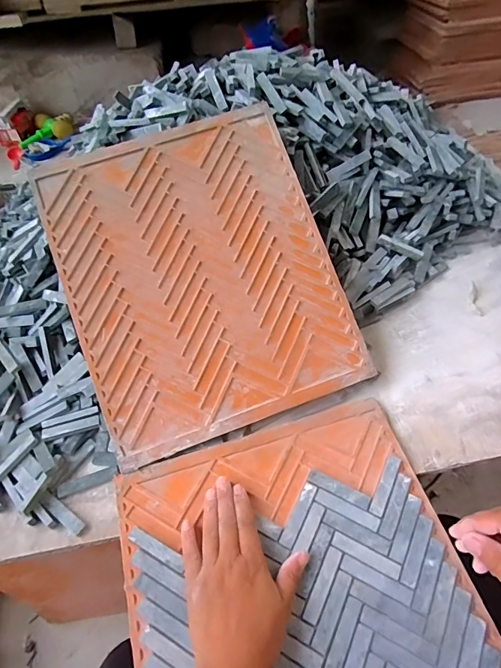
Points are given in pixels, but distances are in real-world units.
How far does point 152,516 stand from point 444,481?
672 mm

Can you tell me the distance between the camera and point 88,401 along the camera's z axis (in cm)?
47.2

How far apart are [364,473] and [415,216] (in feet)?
1.16

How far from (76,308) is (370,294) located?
1.163 feet

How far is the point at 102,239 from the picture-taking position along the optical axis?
1.546ft

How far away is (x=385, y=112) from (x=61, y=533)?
2.178ft

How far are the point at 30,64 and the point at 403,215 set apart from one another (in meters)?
0.82

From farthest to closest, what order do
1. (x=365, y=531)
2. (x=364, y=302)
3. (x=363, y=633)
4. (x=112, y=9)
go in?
(x=112, y=9)
(x=364, y=302)
(x=365, y=531)
(x=363, y=633)

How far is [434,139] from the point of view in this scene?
61.7 centimetres

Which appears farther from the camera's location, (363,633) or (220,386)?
(220,386)

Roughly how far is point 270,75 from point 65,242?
339 mm

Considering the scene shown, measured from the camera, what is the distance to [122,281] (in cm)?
46.9

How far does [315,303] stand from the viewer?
478mm

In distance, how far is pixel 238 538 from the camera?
1.255 feet

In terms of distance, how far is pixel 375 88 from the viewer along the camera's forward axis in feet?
1.97

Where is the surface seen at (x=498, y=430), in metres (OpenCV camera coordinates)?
(0.262, 0.102, 0.442)

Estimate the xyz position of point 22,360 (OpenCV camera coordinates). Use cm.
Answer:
(-26.8, 3.1, 49.1)

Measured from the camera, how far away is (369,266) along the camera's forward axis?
1.822ft

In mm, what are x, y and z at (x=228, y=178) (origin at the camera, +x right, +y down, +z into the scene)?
(-26, -182, 490)

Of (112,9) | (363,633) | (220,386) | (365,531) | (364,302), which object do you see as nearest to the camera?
(363,633)

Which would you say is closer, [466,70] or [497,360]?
[497,360]

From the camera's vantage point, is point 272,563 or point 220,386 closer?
point 272,563

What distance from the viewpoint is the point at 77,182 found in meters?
0.47
